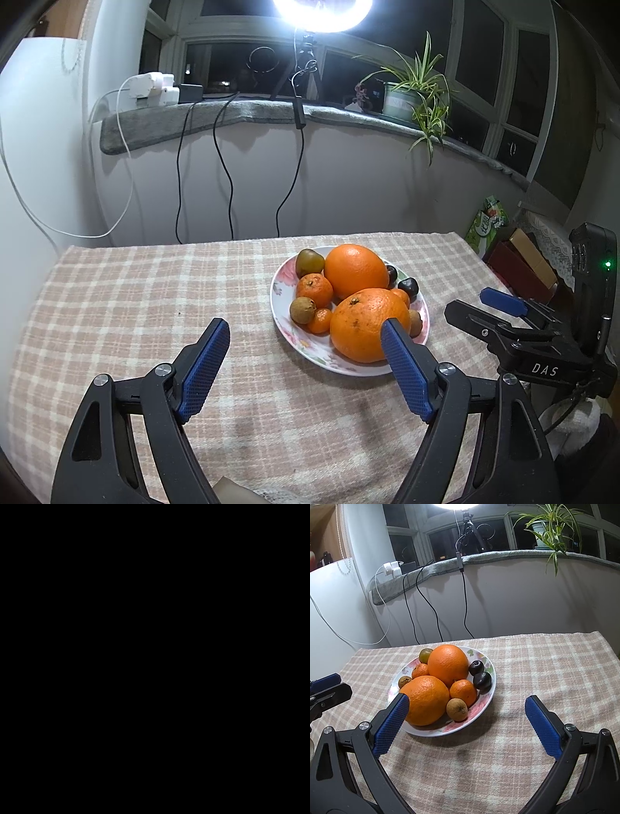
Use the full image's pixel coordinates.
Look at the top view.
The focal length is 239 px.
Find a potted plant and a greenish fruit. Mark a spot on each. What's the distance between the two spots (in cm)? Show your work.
Potted plant: pixel (410, 92), depth: about 46.3 cm
Greenish fruit: pixel (309, 261), depth: about 25.9 cm
Gap across the image: about 50.8 cm
Depth gap = 46.3 - 25.9 = 20.4 cm
Total distance = sqrt(gap across the image^2 + depth gap^2) = sqrt(50.8^2 + 20.4^2) = 54.7 cm
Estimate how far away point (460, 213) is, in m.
0.721
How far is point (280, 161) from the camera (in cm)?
47.2
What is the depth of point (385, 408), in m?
0.179
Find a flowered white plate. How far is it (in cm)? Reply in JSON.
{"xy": [282, 314], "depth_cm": 22.3}
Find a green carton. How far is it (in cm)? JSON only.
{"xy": [489, 224], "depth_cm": 68.4}
